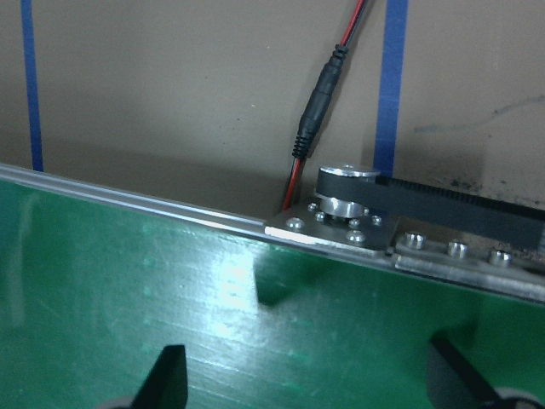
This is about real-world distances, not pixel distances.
point-to-point distance the spot at pixel <432, 300>–the spot at pixel <14, 192> ... 0.204 m.
extra depth of the spot at pixel <65, 18> over the spot at pixel <527, 386> ... 0.123 m.
est. distance the spot at pixel <65, 18> to the spot at pixel <496, 387> ... 0.306 m.
estimated 3D distance, the spot at pixel <59, 289> to the spot at pixel <527, 386> ... 0.211 m.
additional distance the spot at pixel <307, 95> beyond the spot at pixel <432, 300> ... 0.073 m.
the spot at pixel <496, 387> camera range ... 0.136 m.
estimated depth of the spot at pixel <59, 289> ... 0.204 m.
depth reading for the spot at pixel <14, 192> ... 0.202 m.
